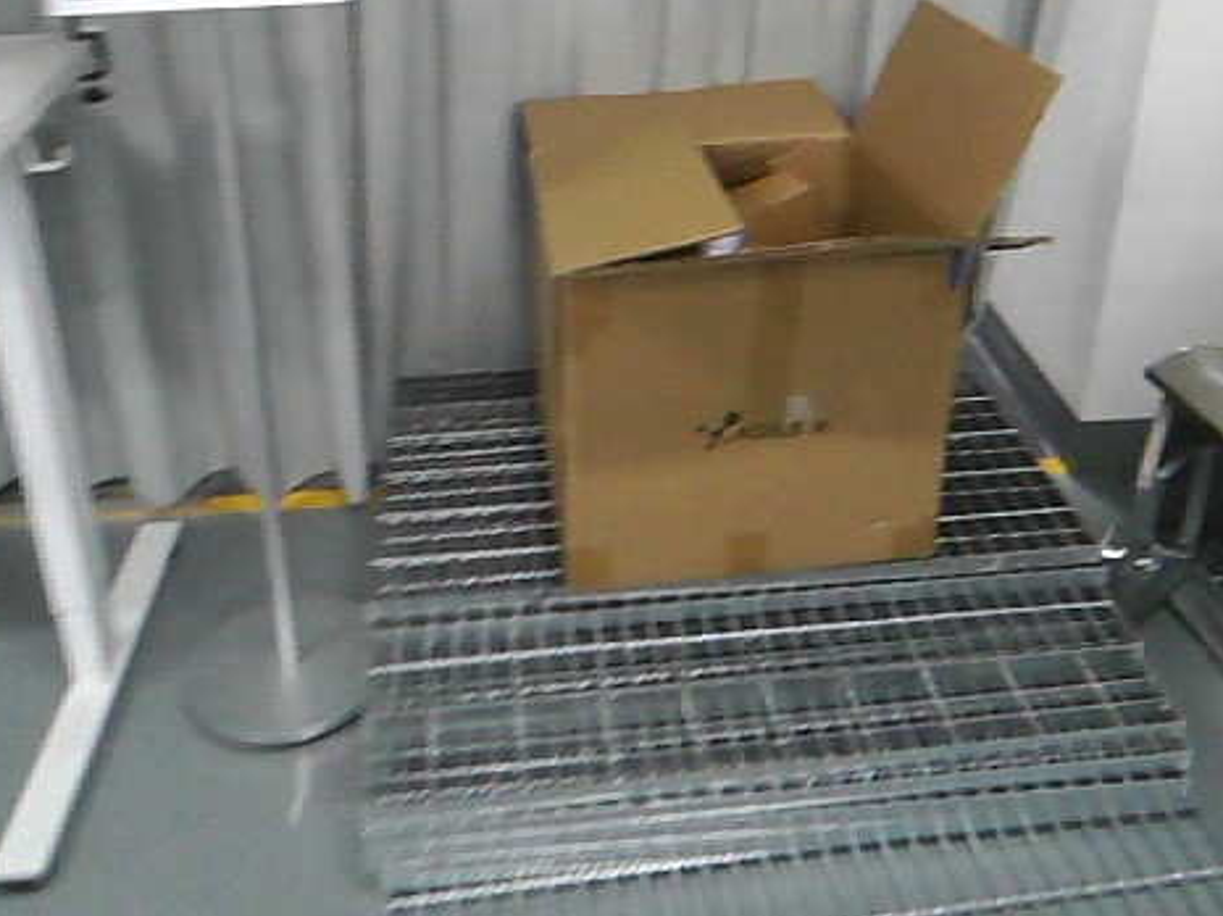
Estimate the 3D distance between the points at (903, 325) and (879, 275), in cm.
7.6
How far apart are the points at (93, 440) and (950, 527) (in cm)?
113.0
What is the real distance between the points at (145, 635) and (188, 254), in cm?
61.5
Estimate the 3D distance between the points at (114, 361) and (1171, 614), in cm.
175.3
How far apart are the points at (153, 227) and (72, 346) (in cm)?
42.3
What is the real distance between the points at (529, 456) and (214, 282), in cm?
60.3
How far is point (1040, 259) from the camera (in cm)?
244.7
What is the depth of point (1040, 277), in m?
2.44
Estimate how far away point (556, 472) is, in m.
1.93
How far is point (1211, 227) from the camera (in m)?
2.12
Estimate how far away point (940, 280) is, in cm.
156.2
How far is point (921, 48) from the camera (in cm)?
183.6
